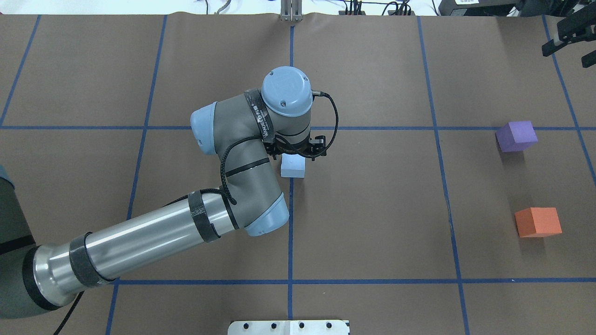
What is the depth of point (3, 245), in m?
0.438
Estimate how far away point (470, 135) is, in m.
0.897
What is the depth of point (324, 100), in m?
0.933
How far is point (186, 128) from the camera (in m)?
0.894
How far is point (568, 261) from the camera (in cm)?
78.9
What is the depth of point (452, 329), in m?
0.727
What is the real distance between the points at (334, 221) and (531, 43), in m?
0.846
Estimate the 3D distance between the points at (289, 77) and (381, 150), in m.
0.468
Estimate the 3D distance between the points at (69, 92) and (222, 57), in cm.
44.5
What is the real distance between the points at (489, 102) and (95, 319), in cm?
114.6
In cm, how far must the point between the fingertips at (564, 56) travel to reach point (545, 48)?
5.6
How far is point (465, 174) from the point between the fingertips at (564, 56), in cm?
35.7
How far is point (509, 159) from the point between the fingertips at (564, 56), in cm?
35.9
